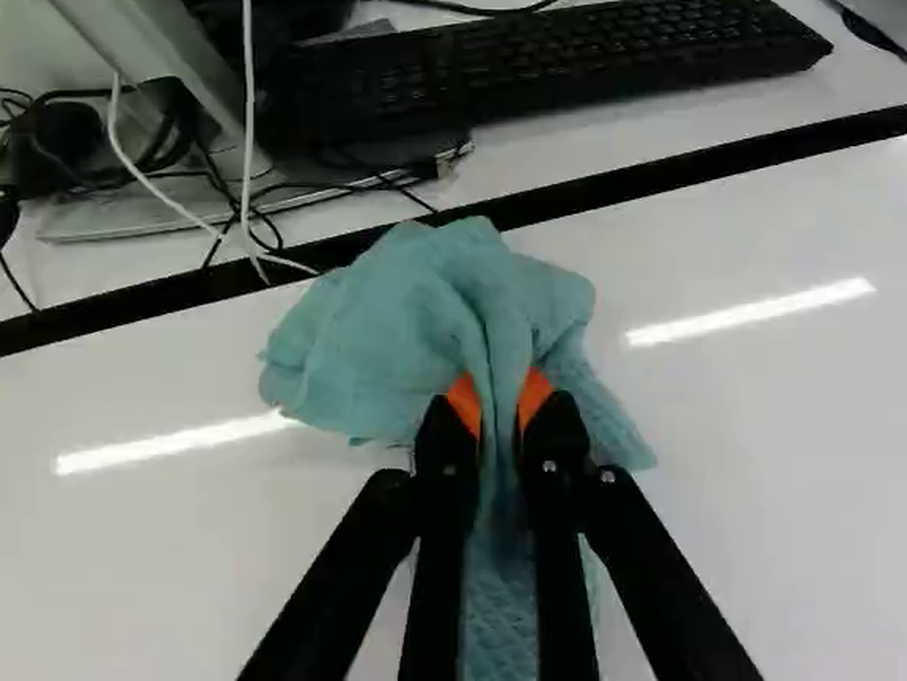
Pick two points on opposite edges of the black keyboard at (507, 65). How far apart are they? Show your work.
Physical size ≈ 43.1 cm
Endpoints: (267, 105), (796, 19)
Apparent size = √((796 - 267)² + (105 - 19)²) = 536 px
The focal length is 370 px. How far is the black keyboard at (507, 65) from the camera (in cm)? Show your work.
Distance = focal length × physical size / apparent size = 370 × 43.1 / 536 = 29.8 cm
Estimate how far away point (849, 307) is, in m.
0.220
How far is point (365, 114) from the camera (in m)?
0.269
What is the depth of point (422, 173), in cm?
27.4
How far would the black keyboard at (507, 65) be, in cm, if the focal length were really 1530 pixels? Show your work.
Distance = focal length × physical size / apparent size = 1530 × 43.1 / 536 = 123.0 cm
